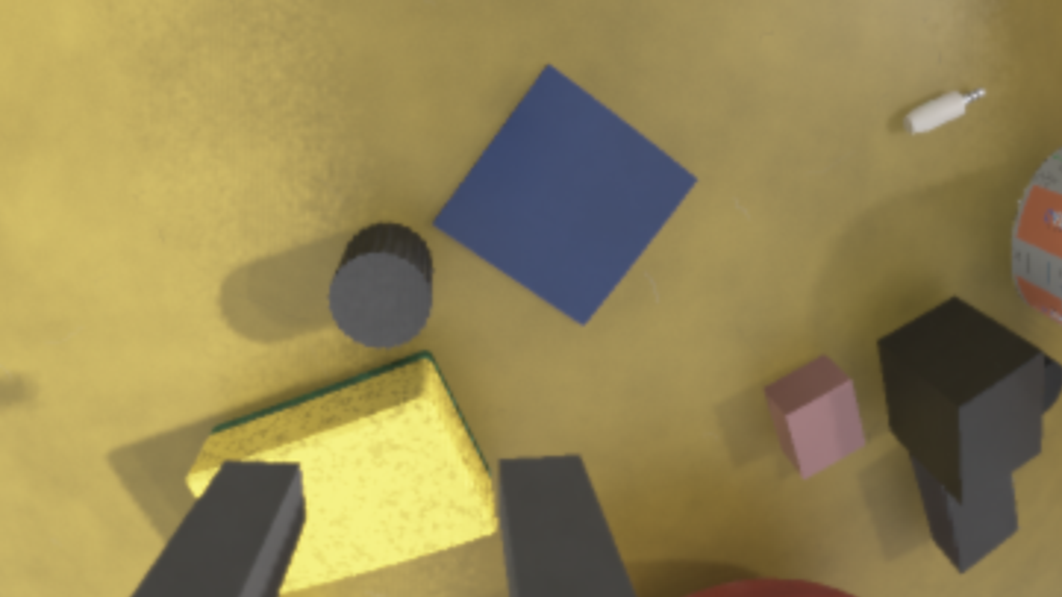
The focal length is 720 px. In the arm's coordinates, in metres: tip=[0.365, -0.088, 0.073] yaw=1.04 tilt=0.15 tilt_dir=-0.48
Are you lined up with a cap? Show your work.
Cap: at (383, 286)
Going straight down, the gripper lands at: (417, 290)
Offset right in the picture ~ -0.009 m
Offset up in the picture ~ 0.002 m
Picture right, in the arm's axes = (cos(yaw), sin(yaw)) = (cos(1.04), sin(1.04)) = (0.506, 0.862)
Picture up, in the arm's axes = (-sin(yaw), cos(yaw)) = (-0.862, 0.506)
Move = offset right * picture right + offset up * picture up = -0.009 * (0.506, 0.862) + 0.002 * (-0.862, 0.506) = (-0.006, -0.007) m
Target = tip + move = (0.365, -0.088) + (-0.006, -0.007) = (0.359, -0.095) m
Distance to move = sqrt((-0.006)**2 + (-0.007)**2) = 0.009 m
Lined up (within 0.02 m)? 0.009 < 0.02, so yes
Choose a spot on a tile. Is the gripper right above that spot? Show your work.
Tile: at (566, 198)
Going straight down, the gripper lands at: (417, 290)
Offset right in the picture ~ 0.047 m
Offset up in the picture ~ 0.017 m
Picture right, in the arm's axes = (cos(yaw), sin(yaw)) = (cos(1.04), sin(1.04)) = (0.506, 0.862)
Picture up, in the arm's axes = (-sin(yaw), cos(yaw)) = (-0.862, 0.506)
Move = offset right * picture right + offset up * picture up = 0.047 * (0.506, 0.862) + 0.017 * (-0.862, 0.506) = (0.009, 0.049) m
Target = tip + move = (0.365, -0.088) + (0.009, 0.049) = (0.374, -0.039) m
Distance to move = sqrt(0.009**2 + 0.049**2) = 0.050 m
Lined up (within 0.02 m)? 0.050 >= 0.02, so no
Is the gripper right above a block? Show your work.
Block: at (816, 416)
Going straight down, the gripper lands at: (417, 290)
Offset right in the picture ~ 0.138 m
Offset up in the picture ~ -0.061 m
Picture right, in the arm's axes = (cos(yaw), sin(yaw)) = (cos(1.04), sin(1.04)) = (0.506, 0.862)
Picture up, in the arm's axes = (-sin(yaw), cos(yaw)) = (-0.862, 0.506)
Move = offset right * picture right + offset up * picture up = 0.138 * (0.506, 0.862) + (-0.061) * (-0.862, 0.506) = (0.122, 0.088) m
Target = tip + move = (0.365, -0.088) + (0.122, 0.088) = (0.487, 0.000) m
Distance to move = sqrt(0.122**2 + 0.088**2) = 0.150 m
Lined up (within 0.02 m)? 0.150 >= 0.02, so no
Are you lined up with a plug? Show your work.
Plug: at (939, 110)
Going straight down, the gripper lands at: (417, 290)
Offset right in the picture ~ 0.184 m
Offset up in the picture ~ 0.046 m
Picture right, in the arm's axes = (cos(yaw), sin(yaw)) = (cos(1.04), sin(1.04)) = (0.506, 0.862)
Picture up, in the arm's axes = (-sin(yaw), cos(yaw)) = (-0.862, 0.506)
Move = offset right * picture right + offset up * picture up = 0.184 * (0.506, 0.862) + 0.046 * (-0.862, 0.506) = (0.053, 0.182) m
Target = tip + move = (0.365, -0.088) + (0.053, 0.182) = (0.418, 0.094) m
Distance to move = sqrt(0.053**2 + 0.182**2) = 0.190 m
Lined up (within 0.02 m)? 0.190 >= 0.02, so no
